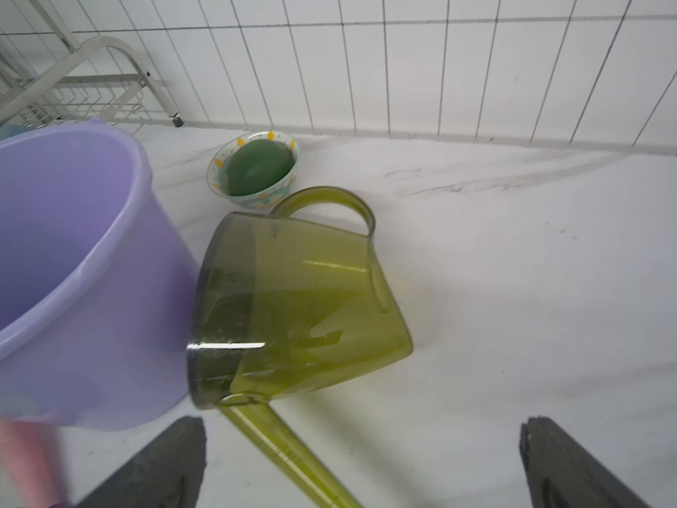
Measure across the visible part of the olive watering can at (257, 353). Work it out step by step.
Real size ≈ 14.1 cm
Opposite edges: (187, 346), (380, 367)
Apparent size = √((380 − 187)² + (367 − 346)²) = 194 px
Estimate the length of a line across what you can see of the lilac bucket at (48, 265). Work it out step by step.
Real size ≈ 21.1 cm
Opposite edges: (49, 127), (49, 422)
Apparent size = 422 − 127 = 295 px
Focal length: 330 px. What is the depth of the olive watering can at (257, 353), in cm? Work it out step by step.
Distance = focal length × real size / apparent size = 330 × 14.1 / 194 = 24.0 cm
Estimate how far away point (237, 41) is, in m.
0.499
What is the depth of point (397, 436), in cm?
27.4
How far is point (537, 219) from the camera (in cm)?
38.8
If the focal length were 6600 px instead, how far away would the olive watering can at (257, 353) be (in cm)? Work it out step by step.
Distance = focal length × real size / apparent size = 6600 × 14.1 / 194 = 479.7 cm
